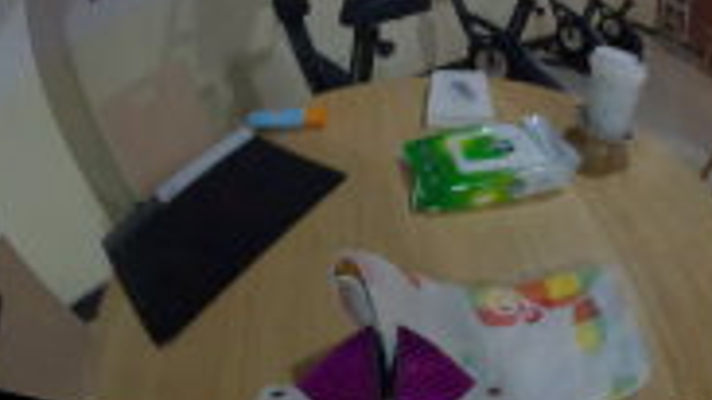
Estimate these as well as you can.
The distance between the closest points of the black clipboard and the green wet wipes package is 8 cm.
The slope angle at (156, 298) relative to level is 3 degrees.
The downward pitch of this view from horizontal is 41 degrees.
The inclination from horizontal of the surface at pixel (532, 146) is 4 degrees.
